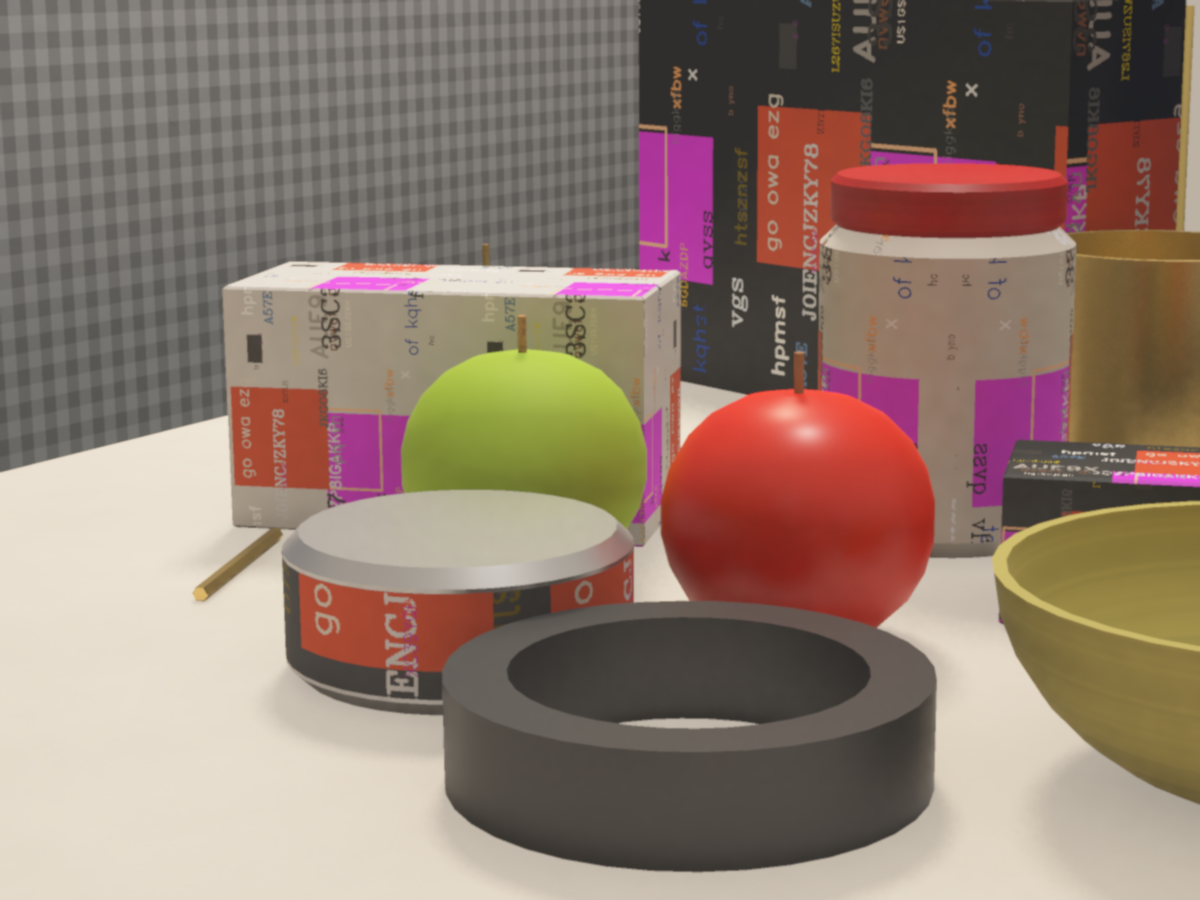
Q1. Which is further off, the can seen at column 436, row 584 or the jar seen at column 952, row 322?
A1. jar

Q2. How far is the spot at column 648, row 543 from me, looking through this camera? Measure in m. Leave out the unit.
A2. 0.680

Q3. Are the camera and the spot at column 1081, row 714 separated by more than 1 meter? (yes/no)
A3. No

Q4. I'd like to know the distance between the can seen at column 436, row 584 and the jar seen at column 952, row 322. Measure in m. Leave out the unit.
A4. 0.193

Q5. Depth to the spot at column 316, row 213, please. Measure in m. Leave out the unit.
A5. 1.186

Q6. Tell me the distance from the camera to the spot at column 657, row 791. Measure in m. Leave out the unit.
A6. 0.435

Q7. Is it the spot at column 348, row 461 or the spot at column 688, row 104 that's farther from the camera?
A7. spot at column 688, row 104

